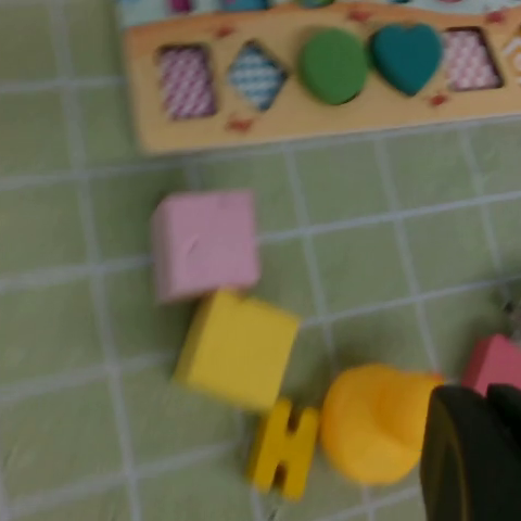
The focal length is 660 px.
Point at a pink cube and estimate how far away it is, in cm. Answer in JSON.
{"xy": [203, 230], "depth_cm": 26.5}
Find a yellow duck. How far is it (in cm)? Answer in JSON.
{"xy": [375, 404], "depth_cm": 27.5}
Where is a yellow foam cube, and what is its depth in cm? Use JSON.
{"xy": [240, 339], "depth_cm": 25.8}
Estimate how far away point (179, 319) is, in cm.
29.2
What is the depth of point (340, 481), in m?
0.29
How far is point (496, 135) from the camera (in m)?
0.36
